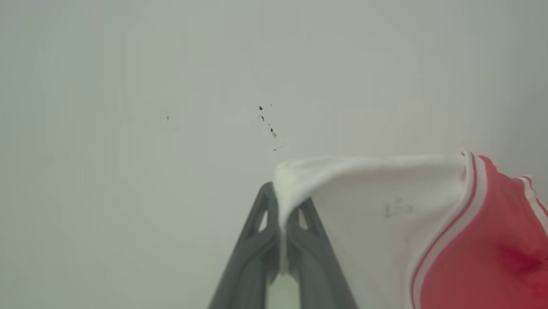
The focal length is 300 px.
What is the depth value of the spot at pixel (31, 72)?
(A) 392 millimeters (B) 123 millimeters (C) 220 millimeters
(A) 392 millimeters
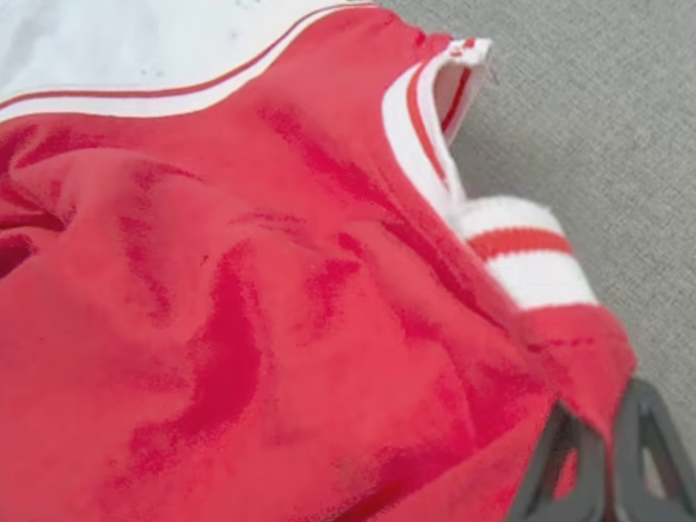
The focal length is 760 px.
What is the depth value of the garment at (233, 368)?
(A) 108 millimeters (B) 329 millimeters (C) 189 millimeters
(C) 189 millimeters
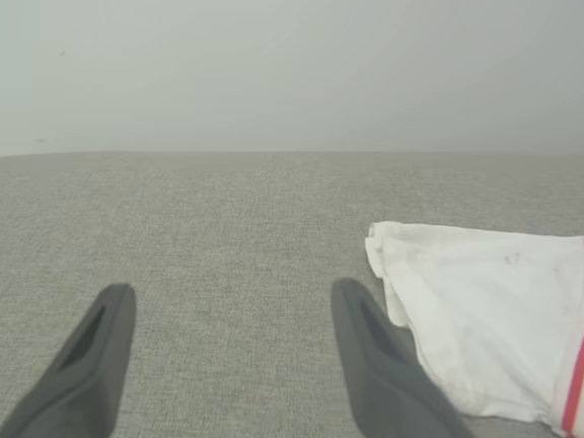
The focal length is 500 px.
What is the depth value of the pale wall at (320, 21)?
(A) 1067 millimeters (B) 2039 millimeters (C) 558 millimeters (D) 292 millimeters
(C) 558 millimeters
